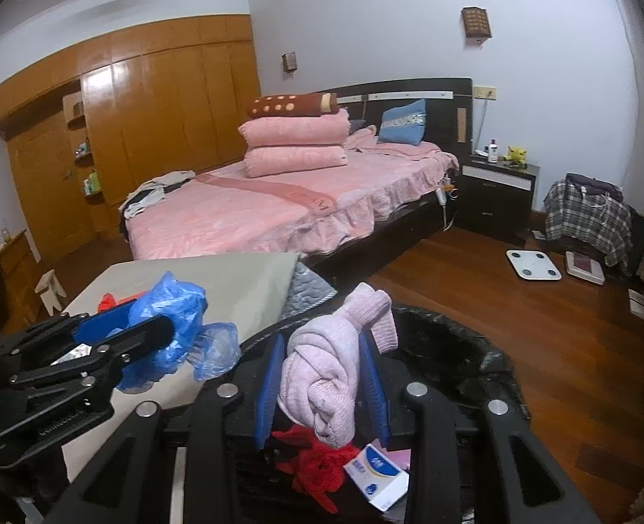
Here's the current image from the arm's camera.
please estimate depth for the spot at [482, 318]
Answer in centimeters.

97.9 centimeters

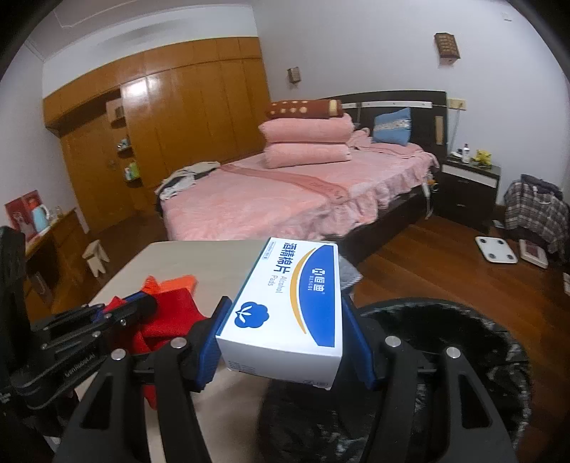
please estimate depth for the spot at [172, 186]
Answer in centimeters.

154.8 centimeters

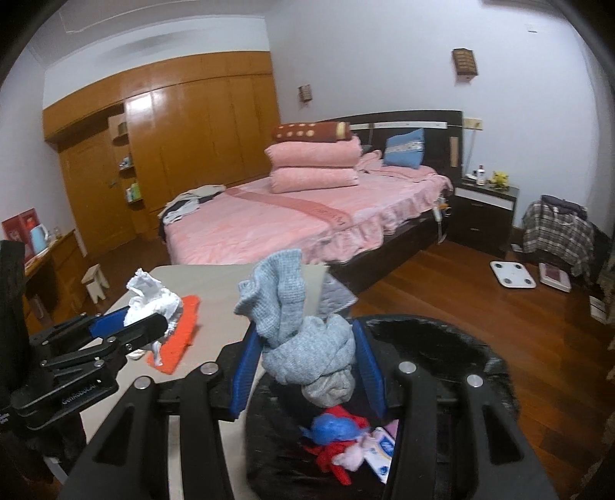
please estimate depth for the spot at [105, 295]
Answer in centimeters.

166.0 centimeters

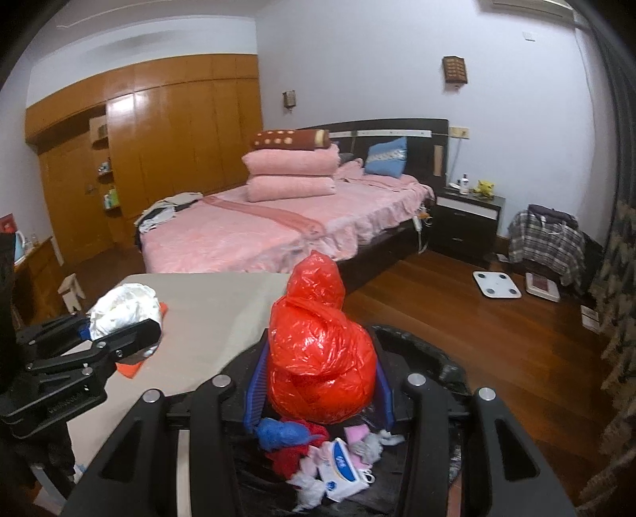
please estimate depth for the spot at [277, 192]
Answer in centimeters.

148.0 centimeters

